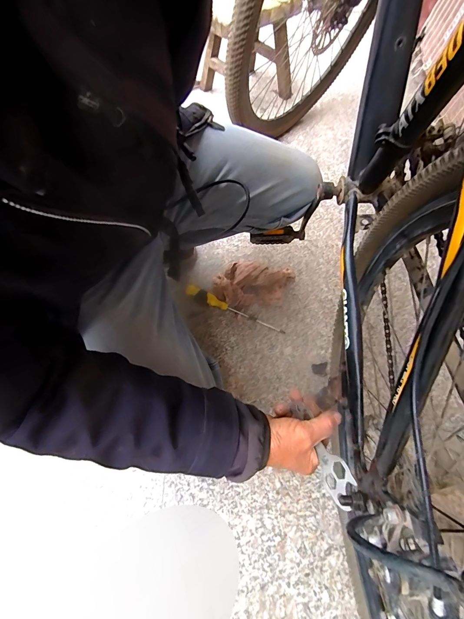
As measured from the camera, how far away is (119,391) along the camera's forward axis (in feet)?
0.920

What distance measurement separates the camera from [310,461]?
0.325m

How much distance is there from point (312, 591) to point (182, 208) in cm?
66.6

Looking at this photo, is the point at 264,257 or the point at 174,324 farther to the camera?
the point at 264,257

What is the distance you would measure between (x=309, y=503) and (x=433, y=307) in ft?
1.611

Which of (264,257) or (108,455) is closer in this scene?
(108,455)

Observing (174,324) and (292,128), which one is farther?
(292,128)

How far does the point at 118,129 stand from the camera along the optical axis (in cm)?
18.3

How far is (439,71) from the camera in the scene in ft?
0.816

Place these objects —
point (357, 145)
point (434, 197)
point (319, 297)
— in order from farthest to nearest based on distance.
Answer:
1. point (319, 297)
2. point (357, 145)
3. point (434, 197)

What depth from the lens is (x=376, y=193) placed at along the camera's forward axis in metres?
0.445

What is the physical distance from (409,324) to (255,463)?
568mm

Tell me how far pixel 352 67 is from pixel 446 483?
1250mm

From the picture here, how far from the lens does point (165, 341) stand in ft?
1.465

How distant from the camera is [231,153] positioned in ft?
1.517

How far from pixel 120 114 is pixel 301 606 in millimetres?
685

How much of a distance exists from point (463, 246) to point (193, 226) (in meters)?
0.414

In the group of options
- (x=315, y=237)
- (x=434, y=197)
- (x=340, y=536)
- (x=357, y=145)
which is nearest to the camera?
(x=434, y=197)

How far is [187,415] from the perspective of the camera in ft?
1.000

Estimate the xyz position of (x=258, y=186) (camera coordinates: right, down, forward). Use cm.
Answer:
(4.4, -20.2, 46.6)

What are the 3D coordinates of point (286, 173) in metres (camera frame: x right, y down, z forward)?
(0.091, -0.230, 0.478)

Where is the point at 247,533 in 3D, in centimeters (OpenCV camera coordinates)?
(2.8, 39.1, 49.4)

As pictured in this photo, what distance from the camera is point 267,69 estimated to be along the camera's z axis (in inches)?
37.21
